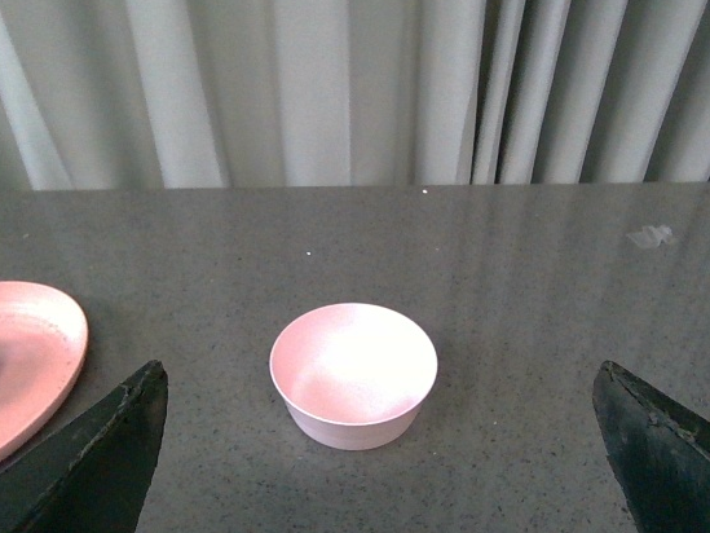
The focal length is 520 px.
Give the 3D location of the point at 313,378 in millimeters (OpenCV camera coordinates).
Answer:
(-33, 89, 409)

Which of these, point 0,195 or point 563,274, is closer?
point 563,274

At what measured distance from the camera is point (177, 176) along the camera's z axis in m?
0.71

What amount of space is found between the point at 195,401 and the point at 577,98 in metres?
0.56

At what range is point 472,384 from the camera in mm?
413

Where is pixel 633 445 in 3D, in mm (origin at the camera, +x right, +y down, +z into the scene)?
(48, 31, 89)

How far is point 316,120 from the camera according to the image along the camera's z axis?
659 millimetres

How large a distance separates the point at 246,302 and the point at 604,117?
0.53 metres

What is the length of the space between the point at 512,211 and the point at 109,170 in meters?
0.56

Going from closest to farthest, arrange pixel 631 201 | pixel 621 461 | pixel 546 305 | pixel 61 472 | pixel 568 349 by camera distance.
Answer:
pixel 61 472 < pixel 621 461 < pixel 568 349 < pixel 546 305 < pixel 631 201

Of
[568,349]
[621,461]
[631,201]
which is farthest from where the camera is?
[631,201]

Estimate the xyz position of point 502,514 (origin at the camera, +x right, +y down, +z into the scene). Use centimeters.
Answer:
(9.1, 15.4, 32.3)

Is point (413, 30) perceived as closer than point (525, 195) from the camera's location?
Yes

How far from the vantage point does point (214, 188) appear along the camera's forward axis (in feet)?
2.37

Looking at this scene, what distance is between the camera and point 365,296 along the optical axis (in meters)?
0.51

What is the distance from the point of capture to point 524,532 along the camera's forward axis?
313mm

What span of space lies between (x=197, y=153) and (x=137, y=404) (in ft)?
2.14

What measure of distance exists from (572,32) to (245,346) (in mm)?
515

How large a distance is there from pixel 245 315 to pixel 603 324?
330mm

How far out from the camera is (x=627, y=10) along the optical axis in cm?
60.6

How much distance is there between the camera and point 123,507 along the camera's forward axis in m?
0.08

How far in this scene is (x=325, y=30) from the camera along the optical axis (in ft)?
1.95

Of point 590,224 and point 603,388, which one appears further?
point 590,224
